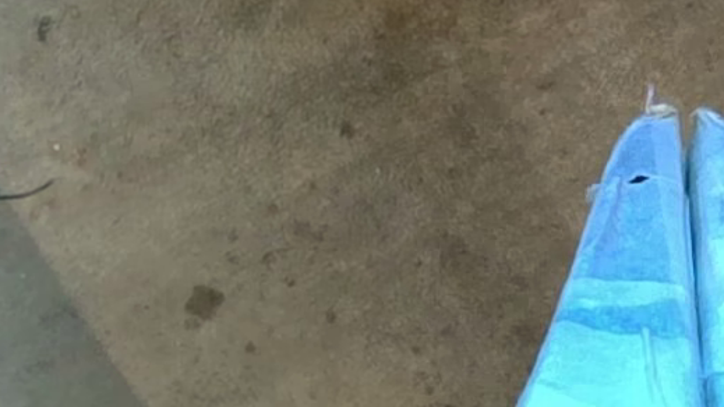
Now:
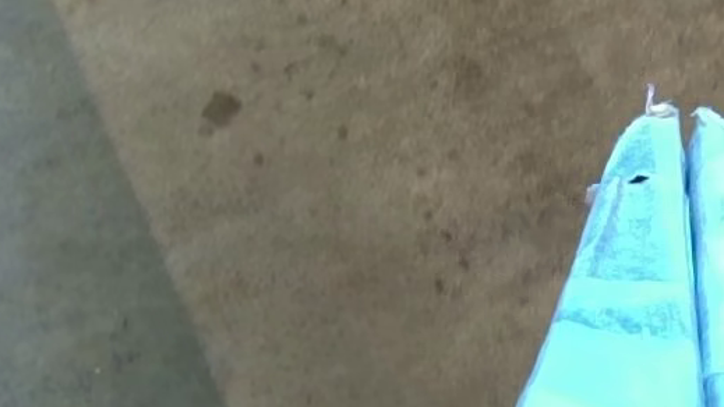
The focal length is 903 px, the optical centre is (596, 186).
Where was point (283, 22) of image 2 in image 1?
[253, 213]
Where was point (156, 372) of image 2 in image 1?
out of view
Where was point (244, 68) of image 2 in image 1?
[221, 261]
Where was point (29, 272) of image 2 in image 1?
out of view
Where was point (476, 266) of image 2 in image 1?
out of view
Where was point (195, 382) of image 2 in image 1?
out of view
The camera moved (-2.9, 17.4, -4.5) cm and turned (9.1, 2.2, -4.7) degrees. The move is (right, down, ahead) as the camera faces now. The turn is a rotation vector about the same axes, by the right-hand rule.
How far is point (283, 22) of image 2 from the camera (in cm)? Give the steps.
In image 1: (253, 213)
Lens distortion: small
Without the rotation = (253, 213) rotated by (-9.1, -2.2, 4.7) degrees = (200, 329)
Parallax in y = 329 - 22 = 307 px
Pixels from centre = 329 - 186 = 143 px
Depth = (focal length × move down - pixels from centre × move ahead) / parallax = (903 × 17.4 - 143 × (-4.5)) / 307 = (15712.2 - (-643.5)) / 307 = 16355.7 / 307 = 53.3 cm
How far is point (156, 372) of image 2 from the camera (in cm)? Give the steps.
In image 1: out of view, so can't triangulate
Estimated depth ≈ 55.1 cm
